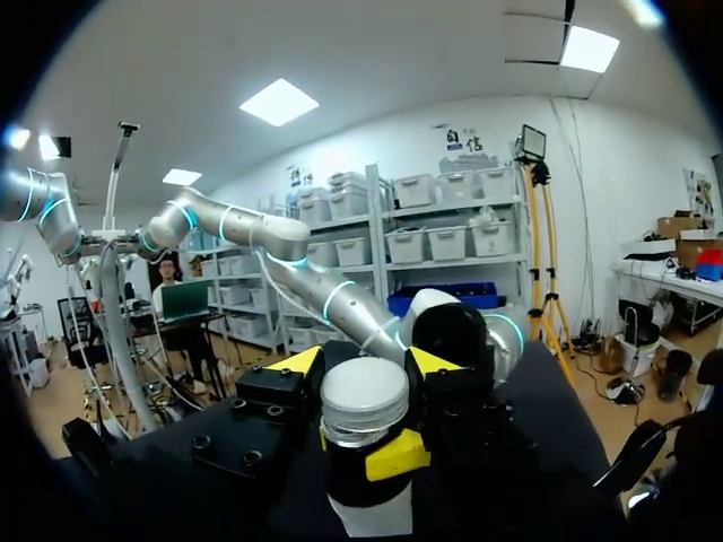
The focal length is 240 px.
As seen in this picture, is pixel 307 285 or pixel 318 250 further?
pixel 318 250

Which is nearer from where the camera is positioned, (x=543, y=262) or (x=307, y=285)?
(x=307, y=285)

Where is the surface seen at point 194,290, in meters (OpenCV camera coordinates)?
(-1.149, 0.147, 1.277)

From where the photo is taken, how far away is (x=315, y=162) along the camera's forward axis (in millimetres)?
2698

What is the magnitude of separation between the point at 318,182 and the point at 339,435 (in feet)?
9.516

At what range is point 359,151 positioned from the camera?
2436 mm

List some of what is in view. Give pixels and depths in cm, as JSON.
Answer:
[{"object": "white cap", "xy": [364, 401], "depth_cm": 8.4}]

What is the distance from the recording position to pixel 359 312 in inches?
16.81

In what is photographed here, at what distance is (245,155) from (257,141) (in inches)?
16.82

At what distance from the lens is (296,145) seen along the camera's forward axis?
2808mm

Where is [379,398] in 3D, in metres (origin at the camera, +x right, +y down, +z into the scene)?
(0.005, 0.052, 0.086)

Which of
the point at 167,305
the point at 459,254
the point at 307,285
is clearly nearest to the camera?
the point at 307,285

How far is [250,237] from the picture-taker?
531 millimetres

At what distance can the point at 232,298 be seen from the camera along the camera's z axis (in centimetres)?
269.7

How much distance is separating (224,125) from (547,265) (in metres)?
3.648

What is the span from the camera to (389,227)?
1.933 metres

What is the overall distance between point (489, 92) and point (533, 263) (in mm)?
1760

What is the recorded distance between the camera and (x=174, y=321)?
1.152m
